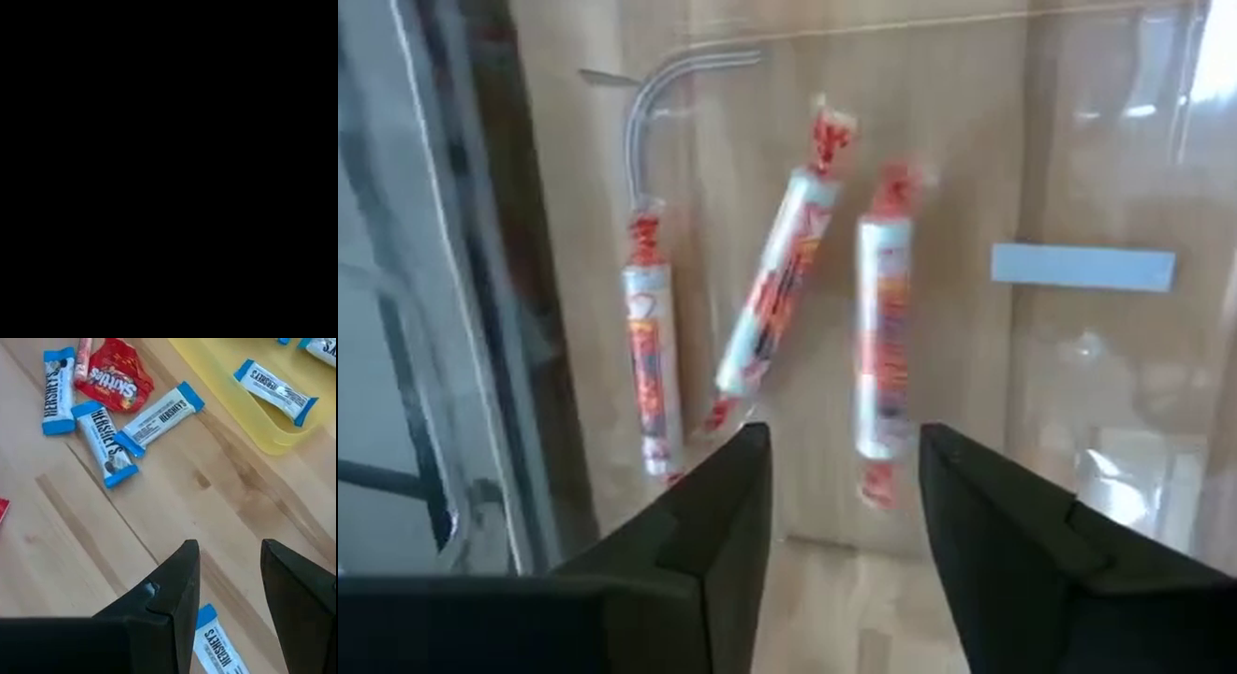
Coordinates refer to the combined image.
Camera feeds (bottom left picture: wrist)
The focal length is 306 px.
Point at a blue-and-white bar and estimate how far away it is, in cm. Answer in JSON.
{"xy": [219, 649], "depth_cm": 25.3}
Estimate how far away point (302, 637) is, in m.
0.074
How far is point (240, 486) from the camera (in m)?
0.298
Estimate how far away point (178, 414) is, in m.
0.303
